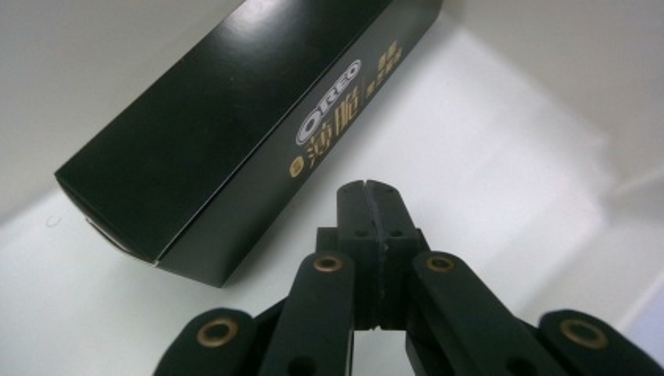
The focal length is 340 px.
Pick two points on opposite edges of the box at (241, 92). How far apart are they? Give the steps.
Actual span ≈ 6.8 cm
Opposite edges: (190, 51), (322, 159)
Apparent span = sqrt((322 - 190)^2 + (159 - 51)^2) = 171 px
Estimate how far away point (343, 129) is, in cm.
16.4
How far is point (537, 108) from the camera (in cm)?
17.2
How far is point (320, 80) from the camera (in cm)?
11.9
